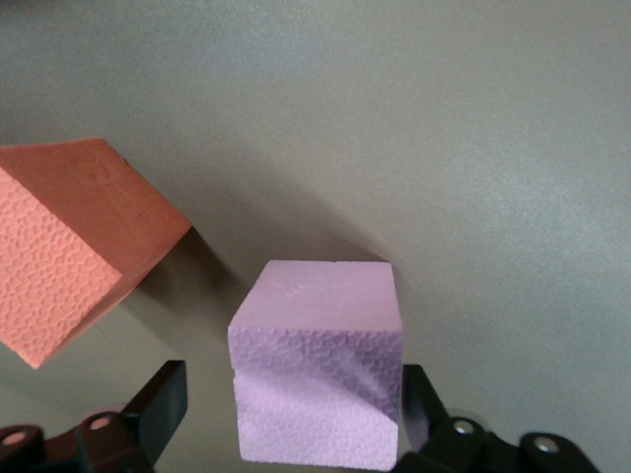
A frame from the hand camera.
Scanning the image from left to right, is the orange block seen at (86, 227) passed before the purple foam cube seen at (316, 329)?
yes

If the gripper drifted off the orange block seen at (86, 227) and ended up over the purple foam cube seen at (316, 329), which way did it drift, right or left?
right

